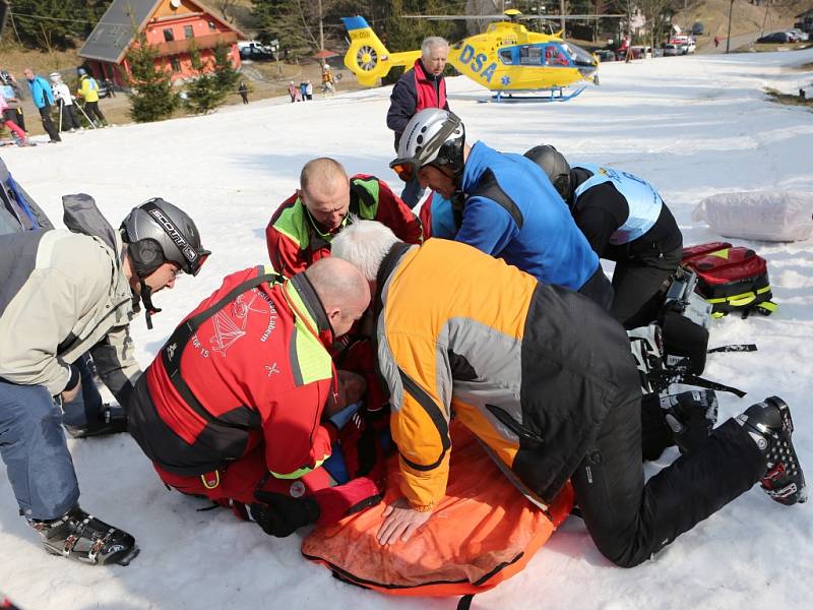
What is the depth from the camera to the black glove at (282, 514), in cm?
257.2
